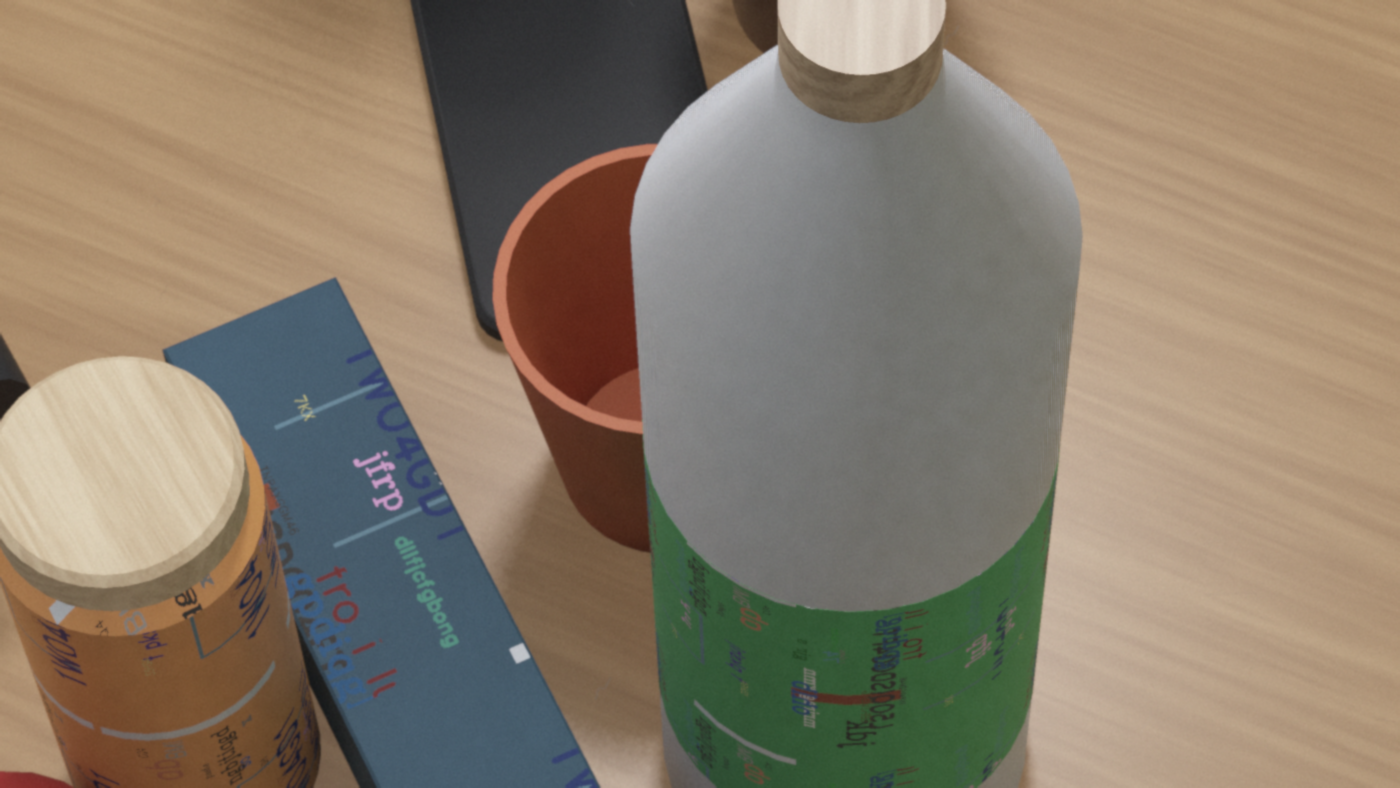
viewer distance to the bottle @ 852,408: 82.0 cm
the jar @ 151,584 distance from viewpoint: 90.4 cm
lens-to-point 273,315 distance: 106.3 cm
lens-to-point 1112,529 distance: 107.3 cm
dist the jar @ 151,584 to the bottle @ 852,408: 17.0 cm
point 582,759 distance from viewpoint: 100.4 cm
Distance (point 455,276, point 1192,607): 20.7 cm
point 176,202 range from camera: 112.4 cm
